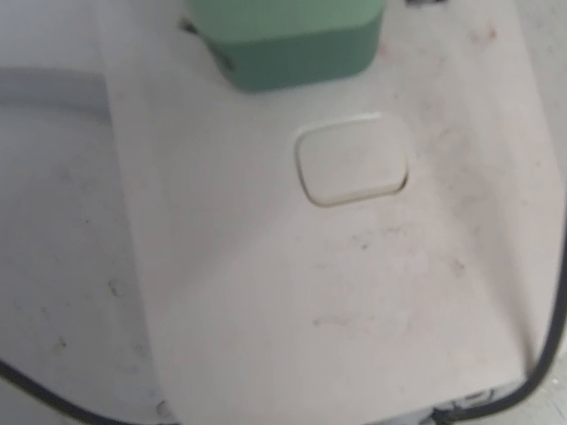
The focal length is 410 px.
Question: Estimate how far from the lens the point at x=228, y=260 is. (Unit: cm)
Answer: The point at x=228, y=260 sits about 7.5 cm away.

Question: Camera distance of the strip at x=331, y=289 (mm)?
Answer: Around 71 mm.

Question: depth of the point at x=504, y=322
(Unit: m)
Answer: Maybe 0.065 m.

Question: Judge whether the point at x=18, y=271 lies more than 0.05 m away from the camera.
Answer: Yes

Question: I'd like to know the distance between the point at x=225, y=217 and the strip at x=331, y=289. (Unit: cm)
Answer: Close to 2.2 cm.

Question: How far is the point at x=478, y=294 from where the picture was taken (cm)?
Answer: The point at x=478, y=294 sits about 6.7 cm away.

